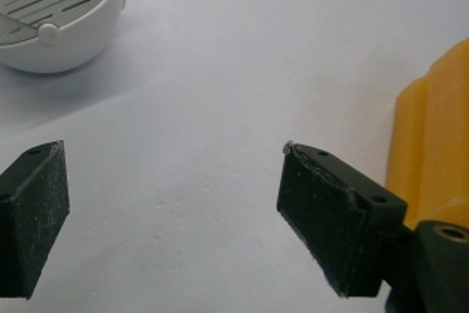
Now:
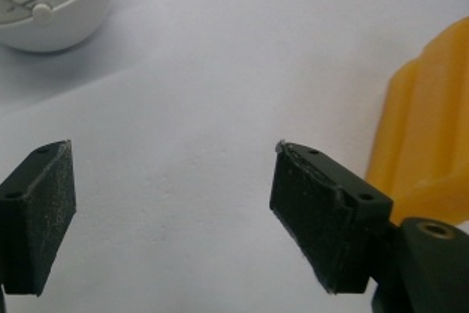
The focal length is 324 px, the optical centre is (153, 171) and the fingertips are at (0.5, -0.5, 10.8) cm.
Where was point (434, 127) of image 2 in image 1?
[457, 143]
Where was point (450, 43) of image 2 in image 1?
[460, 61]
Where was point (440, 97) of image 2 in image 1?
[460, 113]
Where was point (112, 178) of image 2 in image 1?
[121, 202]
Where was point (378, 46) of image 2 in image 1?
[382, 67]
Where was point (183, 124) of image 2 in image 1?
[193, 145]
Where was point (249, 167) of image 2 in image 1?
[263, 188]
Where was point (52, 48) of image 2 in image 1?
[56, 69]
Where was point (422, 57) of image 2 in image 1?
[429, 75]
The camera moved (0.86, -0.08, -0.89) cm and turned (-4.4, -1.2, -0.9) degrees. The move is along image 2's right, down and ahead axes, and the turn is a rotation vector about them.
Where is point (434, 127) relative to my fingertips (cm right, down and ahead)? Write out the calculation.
In image 1: (457, 143)
Lens distortion: small
Without the rotation = (457, 143) rotated by (4.4, 1.2, 0.9) degrees = (474, 122)
Disparity in x = 474 - 434 = 40 px
Pixels from centre = 474 - 153 = 321 px
Depth = (focal length × move right - pixels from centre × move ahead) / disparity = (324 × 0.86 - 321 × (-0.89)) / 40 = (278.64 - (-285.69)) / 40 = 564.33 / 40 = 14.1 cm
Right of the camera = (x - centre x) × depth / focal length = (434 - 153) × 14.1 / 324 = 12.2 cm
Down from the camera = (y - centre y) × depth / focal length = (127 - 171) × 14.1 / 324 = -1.9 cm
From the fingertips = (right, down, depth) - fingertips = (12.2, -1.9, 14.1) - (0.5, -0.5, 10.8) = (11.7, -1.4, 3.3) cm
Between the fingers? no
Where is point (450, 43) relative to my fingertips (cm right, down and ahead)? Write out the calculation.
In image 1: (460, 61)
Lens distortion: small
Without the rotation = (460, 61) rotated by (4.4, 1.2, 0.9) degrees = (485, 35)
Disparity in x = 485 - 450 = 35 px
Pixels from centre = 485 - 153 = 332 px
Depth = (focal length × move right - pixels from centre × move ahead) / disparity = (324 × 0.86 - 332 × (-0.89)) / 35 = (278.64 - (-295.48)) / 35 = 574.12 / 35 = 16.4 cm
Right of the camera = (x - centre x) × depth / focal length = (450 - 153) × 16.4 / 324 = 15.0 cm
Down from the camera = (y - centre y) × depth / focal length = (43 - 171) × 16.4 / 324 = -6.5 cm
From the fingertips = (right, down, depth) - fingertips = (15.0, -6.5, 16.4) - (0.5, -0.5, 10.8) = (14.5, -6.0, 5.6) cm
Between the fingers? no
